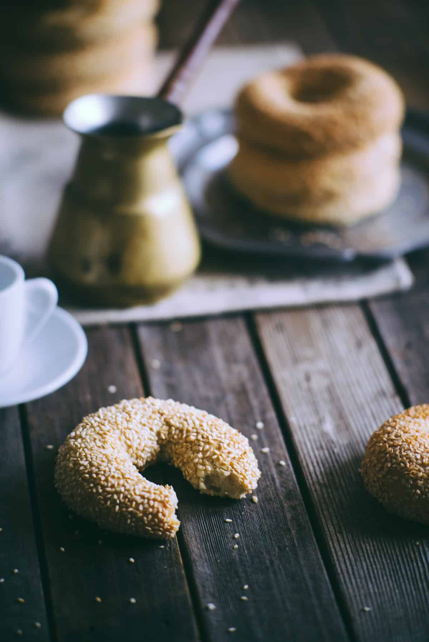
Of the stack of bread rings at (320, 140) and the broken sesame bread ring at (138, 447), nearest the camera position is the broken sesame bread ring.
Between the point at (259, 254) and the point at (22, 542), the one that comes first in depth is the point at (22, 542).
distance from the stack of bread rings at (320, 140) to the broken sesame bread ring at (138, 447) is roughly 24.0cm
